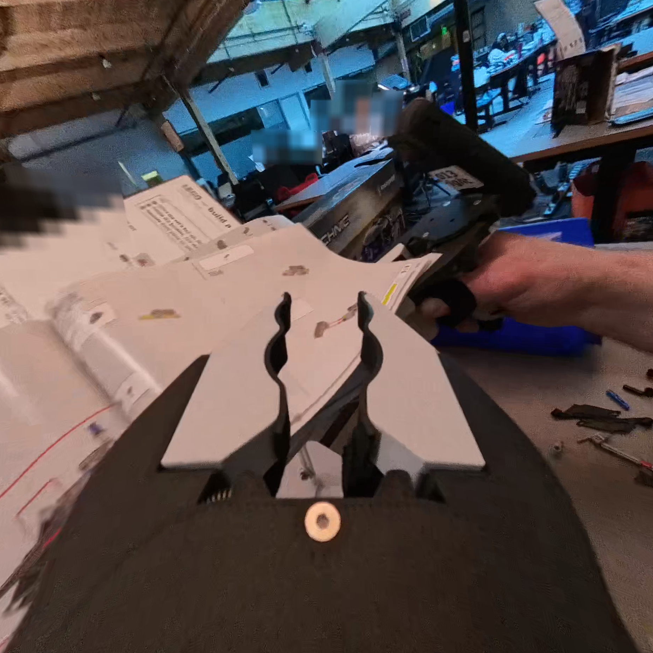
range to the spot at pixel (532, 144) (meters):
1.36
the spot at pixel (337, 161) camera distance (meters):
3.72
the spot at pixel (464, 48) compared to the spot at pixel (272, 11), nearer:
spot at pixel (464, 48)
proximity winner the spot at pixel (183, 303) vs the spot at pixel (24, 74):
spot at pixel (183, 303)
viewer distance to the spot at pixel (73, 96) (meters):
4.70
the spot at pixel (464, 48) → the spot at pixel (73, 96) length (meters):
6.62
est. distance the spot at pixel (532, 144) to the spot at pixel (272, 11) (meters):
6.16
